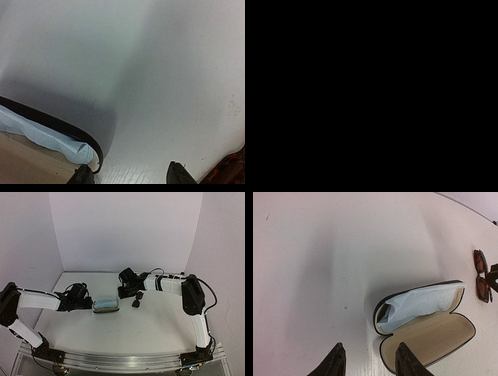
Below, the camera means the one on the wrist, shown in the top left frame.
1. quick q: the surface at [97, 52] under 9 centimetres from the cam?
No
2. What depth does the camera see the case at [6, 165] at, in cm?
That's 17.1 centimetres.
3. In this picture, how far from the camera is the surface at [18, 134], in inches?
It's roughly 7.3 inches from the lens.
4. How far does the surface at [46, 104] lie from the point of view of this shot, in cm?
The surface at [46, 104] sits about 19.2 centimetres away.
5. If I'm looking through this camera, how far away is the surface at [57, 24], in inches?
Around 7.8 inches.
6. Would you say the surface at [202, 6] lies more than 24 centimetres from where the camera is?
No
